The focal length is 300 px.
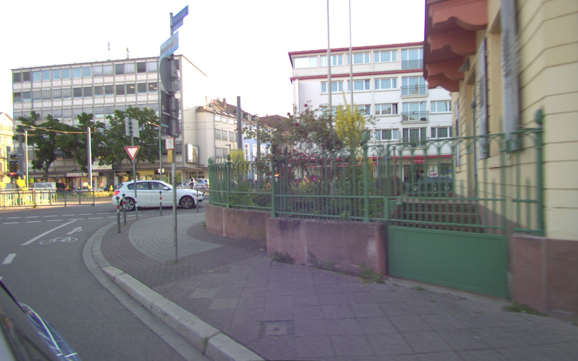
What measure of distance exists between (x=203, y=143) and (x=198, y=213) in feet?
125

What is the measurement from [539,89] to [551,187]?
1.00m

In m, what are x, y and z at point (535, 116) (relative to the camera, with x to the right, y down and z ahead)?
(2.76, -0.68, 3.31)

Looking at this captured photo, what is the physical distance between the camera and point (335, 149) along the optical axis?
522 cm

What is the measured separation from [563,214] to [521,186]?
83 cm

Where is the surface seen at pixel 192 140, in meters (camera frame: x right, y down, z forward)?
(-14.59, -6.02, 47.55)

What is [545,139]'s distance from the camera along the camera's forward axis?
9.87 ft

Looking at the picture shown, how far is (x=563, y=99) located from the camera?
277 centimetres

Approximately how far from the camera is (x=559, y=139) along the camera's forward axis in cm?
278

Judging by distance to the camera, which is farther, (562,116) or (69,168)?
(69,168)

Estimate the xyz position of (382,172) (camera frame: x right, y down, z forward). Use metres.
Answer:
(1.26, -0.09, 3.88)

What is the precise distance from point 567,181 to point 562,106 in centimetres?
67

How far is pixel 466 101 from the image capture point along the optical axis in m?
7.79

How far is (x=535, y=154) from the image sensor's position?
10.7 feet

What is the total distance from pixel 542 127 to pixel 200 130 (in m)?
49.6

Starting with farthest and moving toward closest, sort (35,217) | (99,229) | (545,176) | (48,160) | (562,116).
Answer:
(48,160), (35,217), (99,229), (545,176), (562,116)

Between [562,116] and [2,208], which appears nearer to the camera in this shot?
[562,116]

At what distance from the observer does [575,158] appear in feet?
8.82

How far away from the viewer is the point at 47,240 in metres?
7.43

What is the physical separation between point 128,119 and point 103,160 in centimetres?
647

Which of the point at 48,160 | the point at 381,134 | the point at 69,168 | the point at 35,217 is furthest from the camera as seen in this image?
the point at 69,168

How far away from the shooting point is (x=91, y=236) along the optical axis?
813 centimetres

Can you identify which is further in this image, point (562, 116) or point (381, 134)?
point (381, 134)
